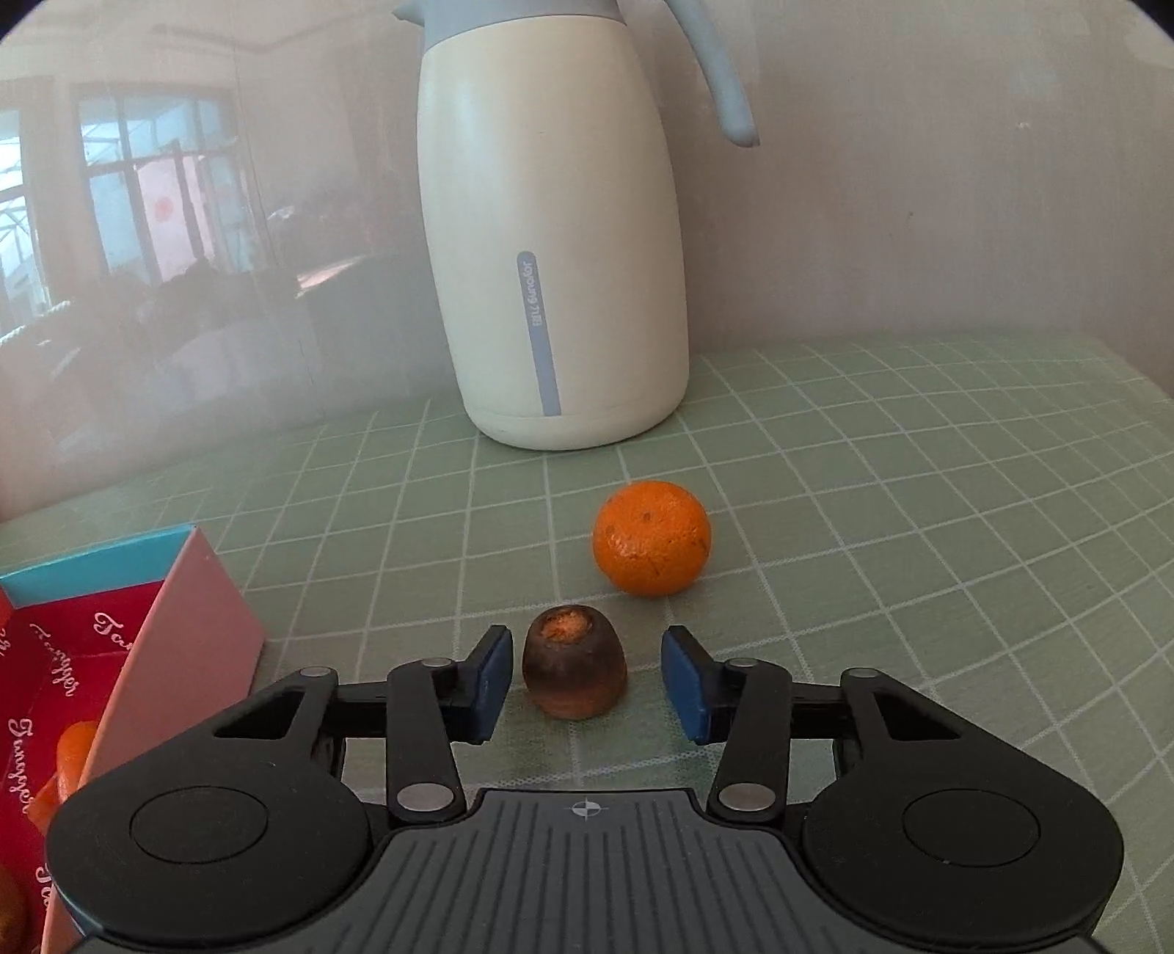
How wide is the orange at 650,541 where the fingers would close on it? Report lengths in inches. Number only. 1.5
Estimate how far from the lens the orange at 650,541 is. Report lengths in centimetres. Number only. 17.1
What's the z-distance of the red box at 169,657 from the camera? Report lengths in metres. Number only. 0.128
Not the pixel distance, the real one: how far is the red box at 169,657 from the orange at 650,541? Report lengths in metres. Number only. 0.158
